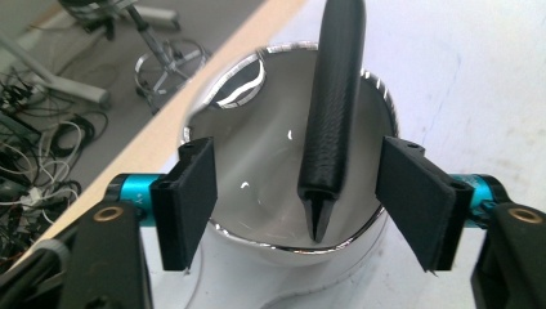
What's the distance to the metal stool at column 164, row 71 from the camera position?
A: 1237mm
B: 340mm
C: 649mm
A
